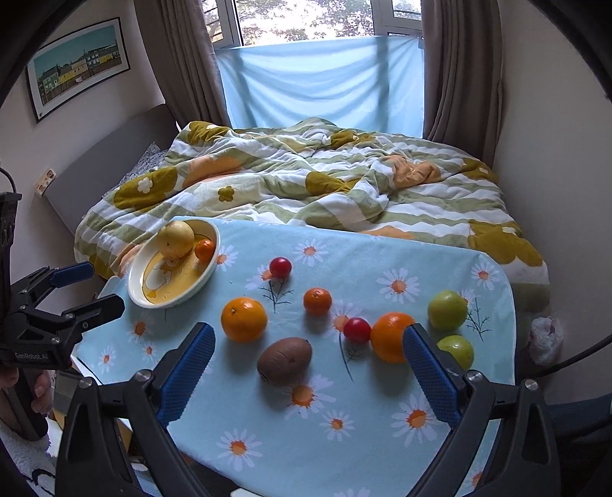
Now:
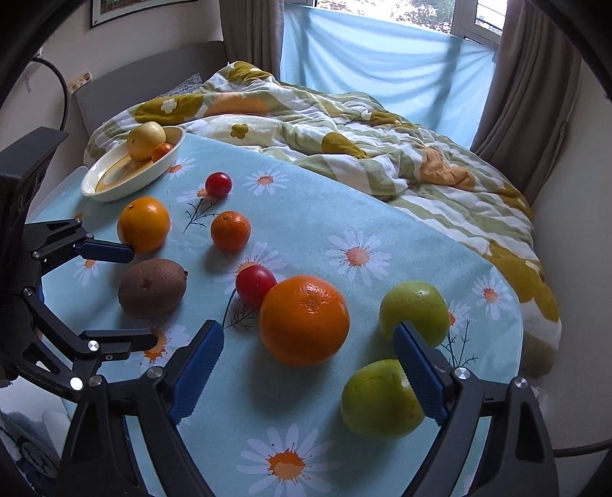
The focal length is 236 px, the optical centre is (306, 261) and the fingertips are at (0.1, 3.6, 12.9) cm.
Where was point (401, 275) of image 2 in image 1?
[428, 287]
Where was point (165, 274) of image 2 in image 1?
[298, 348]
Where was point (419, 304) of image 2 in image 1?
[449, 304]
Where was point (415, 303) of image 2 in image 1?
[446, 305]
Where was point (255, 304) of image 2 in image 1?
[364, 340]
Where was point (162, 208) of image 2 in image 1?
[256, 302]
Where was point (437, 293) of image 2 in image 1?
[456, 295]
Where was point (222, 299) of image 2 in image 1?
[335, 346]
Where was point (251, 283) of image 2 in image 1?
[356, 330]
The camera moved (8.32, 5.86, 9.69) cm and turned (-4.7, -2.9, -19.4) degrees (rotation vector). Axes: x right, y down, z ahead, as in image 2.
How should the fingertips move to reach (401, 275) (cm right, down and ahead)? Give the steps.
Same point in image 1: (428, 287)
Lens distortion: too large to triangulate
Depth ~ 20.1 cm
Right of the camera ~ 8.6 cm
Down from the camera ~ 1.3 cm
From the fingertips = (right, down, depth) - fingertips = (8.6, 1.3, 20.1) - (0.1, 3.6, 12.9) = (8.5, -2.3, 7.2) cm
Between the fingers? no
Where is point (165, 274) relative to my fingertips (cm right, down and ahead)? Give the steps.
Same point in image 1: (298, 348)
Lens distortion: too large to triangulate
Depth ~ 15.5 cm
Right of the camera ~ -10.7 cm
Down from the camera ~ 1.0 cm
From the fingertips = (right, down, depth) - fingertips = (-10.7, 1.0, 15.5) - (0.1, 3.6, 12.9) = (-10.8, -2.6, 2.6) cm
Between the fingers? no
